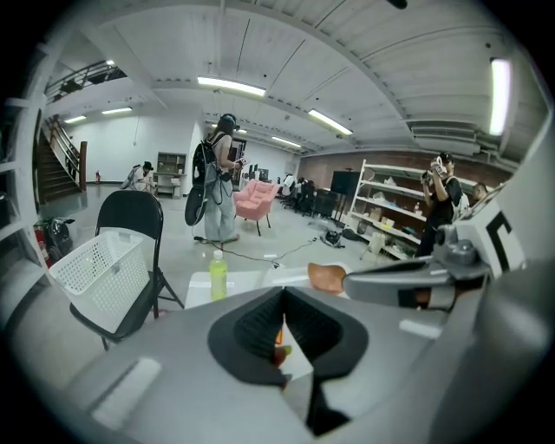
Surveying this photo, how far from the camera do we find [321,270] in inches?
27.60

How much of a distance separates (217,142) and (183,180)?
9.990ft

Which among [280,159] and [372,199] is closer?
[372,199]

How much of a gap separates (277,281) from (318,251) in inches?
58.17

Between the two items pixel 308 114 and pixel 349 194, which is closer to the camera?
pixel 308 114

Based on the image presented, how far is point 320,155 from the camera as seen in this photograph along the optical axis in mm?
5405

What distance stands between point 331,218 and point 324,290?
4235mm

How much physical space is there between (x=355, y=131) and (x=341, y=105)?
4.006 ft

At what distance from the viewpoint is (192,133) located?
2959mm

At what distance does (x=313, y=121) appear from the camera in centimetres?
288.2

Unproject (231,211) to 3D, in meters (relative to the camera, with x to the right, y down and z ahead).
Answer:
(-0.613, -0.128, 1.526)

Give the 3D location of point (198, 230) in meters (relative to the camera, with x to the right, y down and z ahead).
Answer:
(-1.275, 0.131, 1.800)

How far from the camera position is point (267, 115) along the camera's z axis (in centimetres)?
335.9

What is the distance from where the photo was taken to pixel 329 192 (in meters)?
2.803

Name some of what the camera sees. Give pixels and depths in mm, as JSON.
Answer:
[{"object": "bottle", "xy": [217, 276], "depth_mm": 403}]

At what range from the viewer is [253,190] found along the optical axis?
247.7cm

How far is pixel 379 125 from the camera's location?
225.2 cm

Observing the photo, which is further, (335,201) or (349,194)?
(349,194)
